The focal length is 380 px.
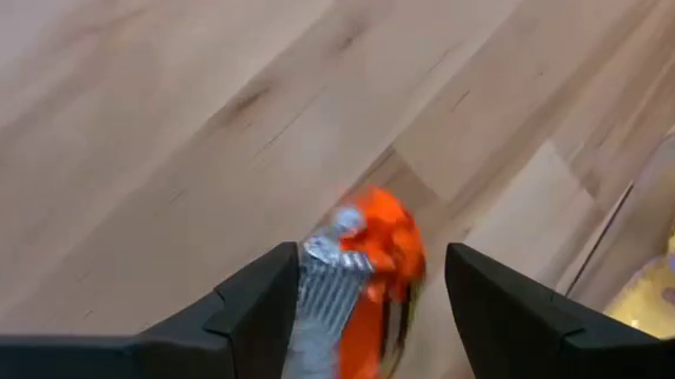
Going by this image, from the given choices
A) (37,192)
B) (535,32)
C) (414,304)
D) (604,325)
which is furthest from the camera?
(535,32)

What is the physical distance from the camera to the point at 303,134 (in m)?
0.115

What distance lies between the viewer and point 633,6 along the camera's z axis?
0.153m

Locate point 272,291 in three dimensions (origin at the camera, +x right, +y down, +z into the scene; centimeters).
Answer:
(-1.3, 2.0, 7.6)

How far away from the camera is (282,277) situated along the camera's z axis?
8.3 centimetres

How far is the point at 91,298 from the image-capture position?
0.325ft

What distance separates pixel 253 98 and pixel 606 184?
0.460 feet

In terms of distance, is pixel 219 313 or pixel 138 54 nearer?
pixel 219 313

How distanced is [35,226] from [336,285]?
77 mm

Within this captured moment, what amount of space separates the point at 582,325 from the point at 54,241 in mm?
118

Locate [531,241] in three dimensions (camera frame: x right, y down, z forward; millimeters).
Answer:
(73, 20, 141)

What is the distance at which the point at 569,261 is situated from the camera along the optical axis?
0.481 feet

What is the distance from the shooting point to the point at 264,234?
4.41 inches

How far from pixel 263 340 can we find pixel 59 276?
63 mm

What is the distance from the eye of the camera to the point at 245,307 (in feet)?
0.220

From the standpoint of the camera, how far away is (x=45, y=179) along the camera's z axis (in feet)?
0.314

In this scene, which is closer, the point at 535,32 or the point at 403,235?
the point at 403,235

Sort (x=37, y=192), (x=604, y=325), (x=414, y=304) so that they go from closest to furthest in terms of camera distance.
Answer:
(x=604, y=325), (x=37, y=192), (x=414, y=304)

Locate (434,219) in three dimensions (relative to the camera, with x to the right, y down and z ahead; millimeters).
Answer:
(33, 10, 128)

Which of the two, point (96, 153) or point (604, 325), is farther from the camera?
point (96, 153)

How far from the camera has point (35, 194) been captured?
0.312 feet

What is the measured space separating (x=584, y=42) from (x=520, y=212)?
0.071 metres

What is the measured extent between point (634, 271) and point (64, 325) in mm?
204
